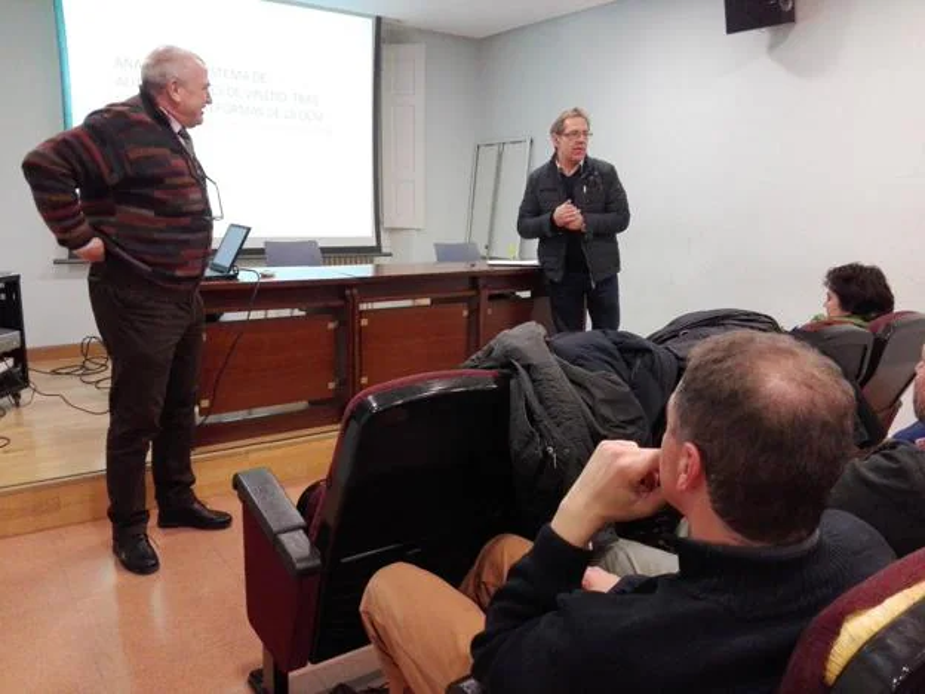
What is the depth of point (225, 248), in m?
2.90
